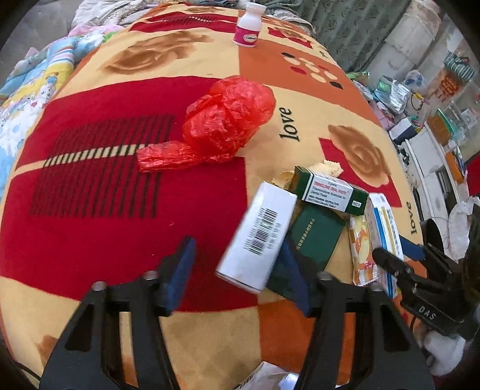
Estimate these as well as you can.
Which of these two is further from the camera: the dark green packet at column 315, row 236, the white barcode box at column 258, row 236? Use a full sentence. From the camera's viewpoint, the farther of the dark green packet at column 315, row 236 and the white barcode box at column 258, row 236 is the dark green packet.
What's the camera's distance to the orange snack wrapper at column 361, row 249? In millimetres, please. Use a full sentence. The orange snack wrapper at column 361, row 249 appears at a camera distance of 141 mm.
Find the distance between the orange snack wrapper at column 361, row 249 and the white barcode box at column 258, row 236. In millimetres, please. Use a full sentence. From the orange snack wrapper at column 361, row 249 to the white barcode box at column 258, row 236 it is 112 mm.
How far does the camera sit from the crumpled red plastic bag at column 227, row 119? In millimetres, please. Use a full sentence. Seen from the camera, the crumpled red plastic bag at column 227, row 119 lies at a depth of 128 mm.
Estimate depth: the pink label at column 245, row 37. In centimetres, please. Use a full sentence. The camera is separated from the pink label at column 245, row 37 by 27.3 cm.
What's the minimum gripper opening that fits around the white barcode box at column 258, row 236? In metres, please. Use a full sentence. The width of the white barcode box at column 258, row 236 is 0.029 m.
